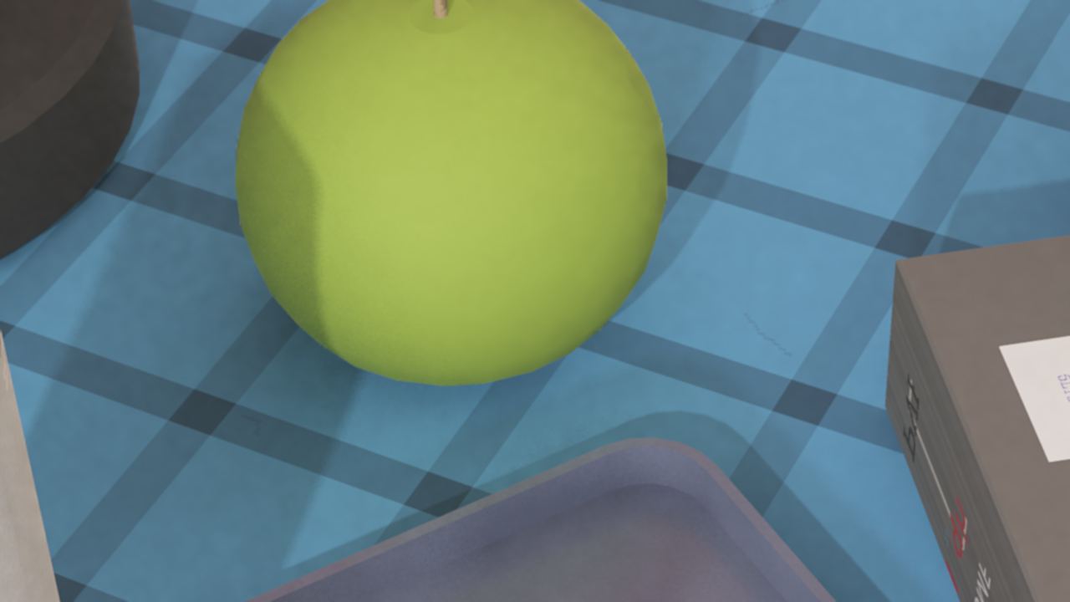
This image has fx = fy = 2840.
- Quick sanity check: pixel (657, 386) more than 0.9 m out from the camera? Reply YES or NO.
- NO.
- Quick sanity check: pixel (533, 26) more than 1 m out from the camera? Reply YES or NO.
- NO.
- Quick sanity check: pixel (303, 145) more than 0.28 m out from the camera? Reply YES or NO.
- YES.
- Quick sanity check: pixel (229, 312) more than 0.27 m out from the camera? Reply YES or NO.
- YES.
- Quick sanity check: pixel (607, 574) more than 0.2 m out from the camera? Reply YES or NO.
- YES.
- Quick sanity check: pixel (455, 81) more than 0.3 m out from the camera? Reply YES or NO.
- YES.
